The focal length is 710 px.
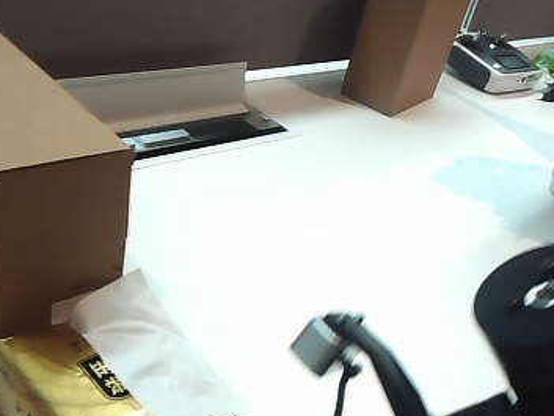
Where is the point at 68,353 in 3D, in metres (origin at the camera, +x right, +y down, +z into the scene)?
(-0.129, 0.090, 0.437)

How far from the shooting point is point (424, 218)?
836mm

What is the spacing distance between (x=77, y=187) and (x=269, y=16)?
65.2 cm

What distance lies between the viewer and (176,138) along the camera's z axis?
0.87m

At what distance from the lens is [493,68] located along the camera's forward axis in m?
1.29

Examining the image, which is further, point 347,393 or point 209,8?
point 209,8

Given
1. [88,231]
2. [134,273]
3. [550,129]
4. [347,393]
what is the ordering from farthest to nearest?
[550,129] → [347,393] → [134,273] → [88,231]

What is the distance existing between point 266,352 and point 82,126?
23.4 centimetres

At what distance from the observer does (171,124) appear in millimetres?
902

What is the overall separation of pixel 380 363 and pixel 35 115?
0.26m

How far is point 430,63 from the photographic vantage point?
1125mm

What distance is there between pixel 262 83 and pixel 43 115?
663mm

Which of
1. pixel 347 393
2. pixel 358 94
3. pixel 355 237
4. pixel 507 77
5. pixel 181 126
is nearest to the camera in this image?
pixel 347 393

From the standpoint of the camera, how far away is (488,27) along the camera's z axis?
147.9 centimetres

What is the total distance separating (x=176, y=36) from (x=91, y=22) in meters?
0.13

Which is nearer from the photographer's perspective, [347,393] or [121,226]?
[121,226]

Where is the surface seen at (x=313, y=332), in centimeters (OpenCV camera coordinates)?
(1.8, 6.2, 35.0)

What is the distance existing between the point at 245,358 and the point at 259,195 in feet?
0.89

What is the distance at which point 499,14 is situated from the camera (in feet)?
4.86

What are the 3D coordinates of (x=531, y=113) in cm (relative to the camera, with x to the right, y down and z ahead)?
(44.6, -16.4, 126.5)

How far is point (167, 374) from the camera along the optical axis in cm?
44.7

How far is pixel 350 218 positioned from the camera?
796mm

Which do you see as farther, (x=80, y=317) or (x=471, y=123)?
(x=471, y=123)
